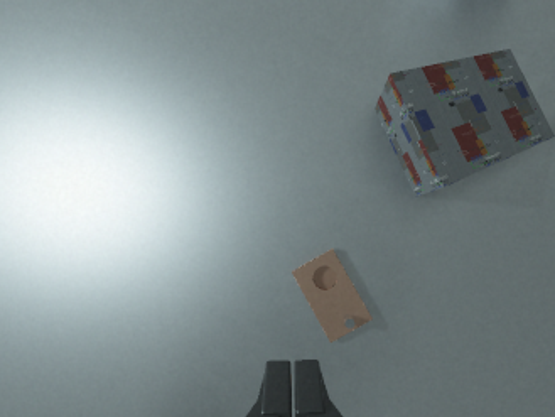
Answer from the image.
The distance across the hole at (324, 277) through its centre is 0.8 inches.
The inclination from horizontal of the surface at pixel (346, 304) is 1 deg.
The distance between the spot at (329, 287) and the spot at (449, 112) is 7.2 inches.
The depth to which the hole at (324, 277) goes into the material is 0.3 inches.
